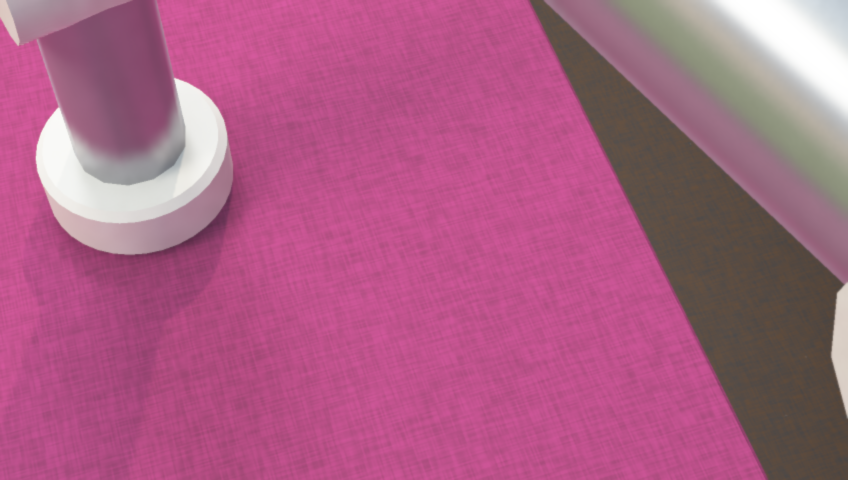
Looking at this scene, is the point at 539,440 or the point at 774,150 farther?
the point at 539,440

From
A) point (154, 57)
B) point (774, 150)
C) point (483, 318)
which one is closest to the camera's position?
point (774, 150)

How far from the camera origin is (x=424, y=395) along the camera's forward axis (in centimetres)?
69.3

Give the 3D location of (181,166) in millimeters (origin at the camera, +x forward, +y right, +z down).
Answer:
(727, -120, -36)

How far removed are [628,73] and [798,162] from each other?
0.141 feet

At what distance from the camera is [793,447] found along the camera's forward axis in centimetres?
158.8

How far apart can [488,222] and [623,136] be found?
1.11 metres

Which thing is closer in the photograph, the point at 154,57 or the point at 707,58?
the point at 707,58

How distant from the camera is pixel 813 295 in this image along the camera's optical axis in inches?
66.86

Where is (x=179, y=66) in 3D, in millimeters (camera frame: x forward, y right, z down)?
(811, -135, -96)

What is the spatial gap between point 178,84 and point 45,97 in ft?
0.29

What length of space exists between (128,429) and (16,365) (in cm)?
6.7

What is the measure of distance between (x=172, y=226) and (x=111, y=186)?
3.5 cm

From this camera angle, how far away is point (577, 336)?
71.0cm

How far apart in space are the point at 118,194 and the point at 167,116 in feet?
0.16

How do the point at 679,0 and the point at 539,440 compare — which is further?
the point at 539,440

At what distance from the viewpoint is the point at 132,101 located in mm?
675

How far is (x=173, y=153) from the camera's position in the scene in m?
0.72

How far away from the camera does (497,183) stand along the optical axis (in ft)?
2.50

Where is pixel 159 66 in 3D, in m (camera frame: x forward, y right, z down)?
(0.678, -0.122, -0.080)

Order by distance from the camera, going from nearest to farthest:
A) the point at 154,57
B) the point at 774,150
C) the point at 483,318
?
the point at 774,150, the point at 154,57, the point at 483,318

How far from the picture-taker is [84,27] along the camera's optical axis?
629 mm

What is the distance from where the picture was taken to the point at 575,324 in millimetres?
714
